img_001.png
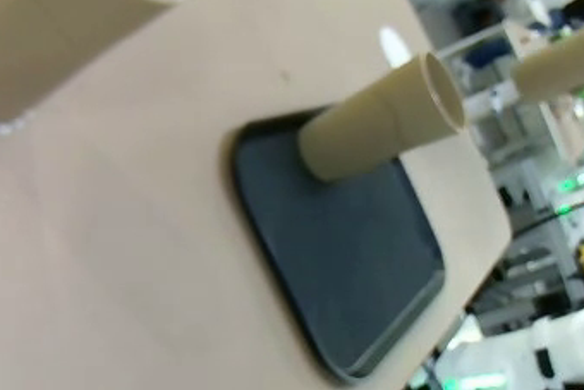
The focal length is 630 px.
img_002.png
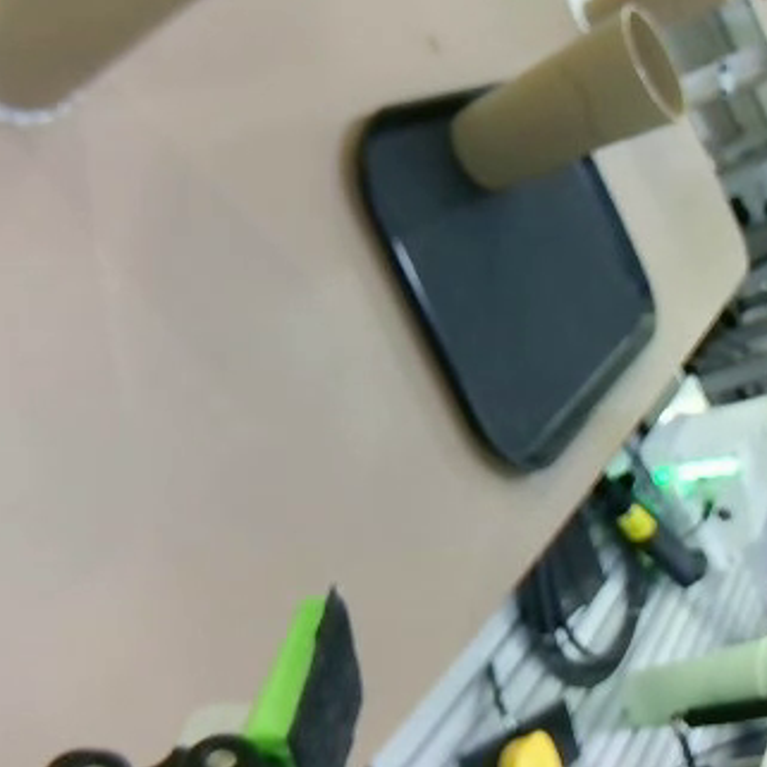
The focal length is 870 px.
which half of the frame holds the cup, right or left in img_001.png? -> right
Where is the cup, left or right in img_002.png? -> right
